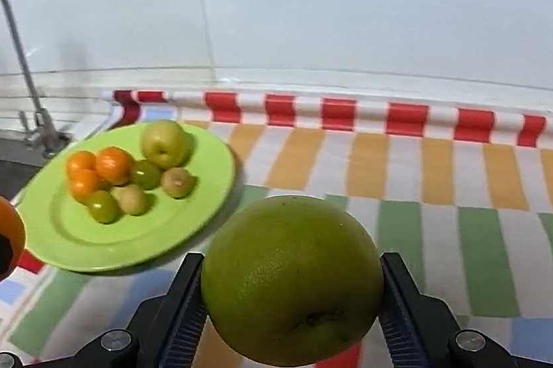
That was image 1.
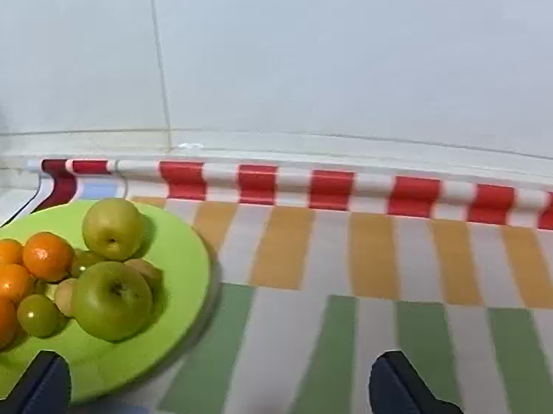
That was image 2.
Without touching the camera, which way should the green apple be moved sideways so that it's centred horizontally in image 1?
Right
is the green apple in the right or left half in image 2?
Left
